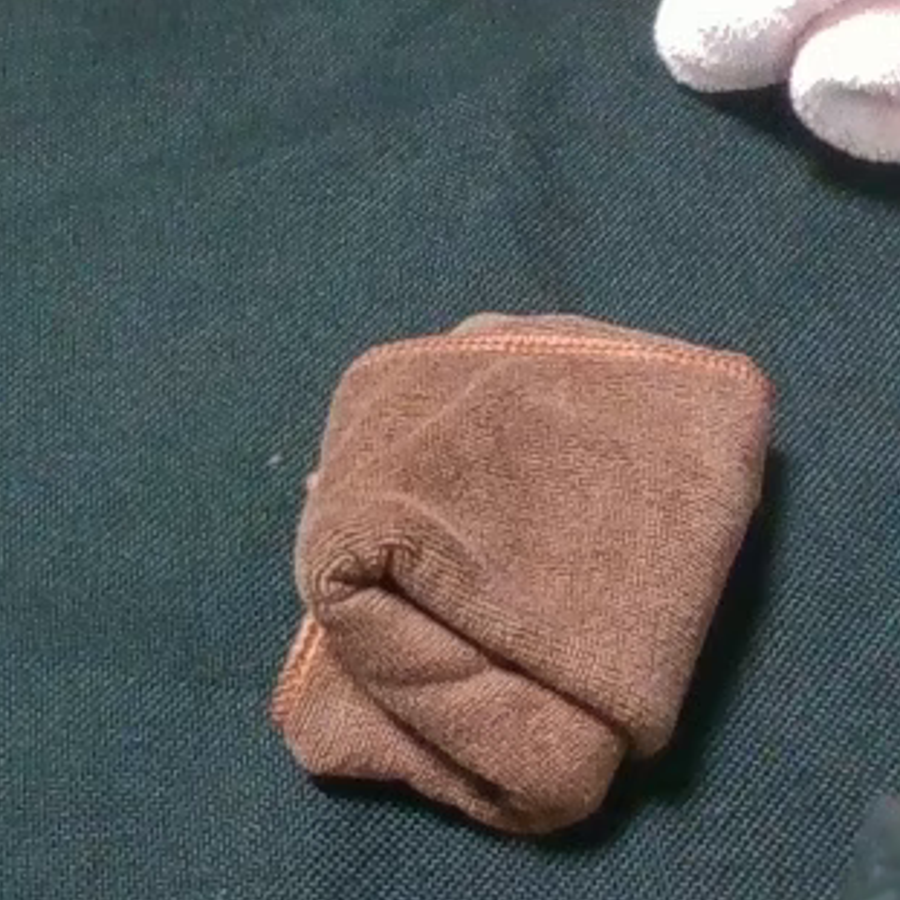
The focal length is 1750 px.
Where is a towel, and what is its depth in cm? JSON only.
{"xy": [531, 507], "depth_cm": 36.7}
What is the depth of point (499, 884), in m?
0.369
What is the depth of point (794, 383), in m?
0.431
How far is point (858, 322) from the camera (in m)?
0.439
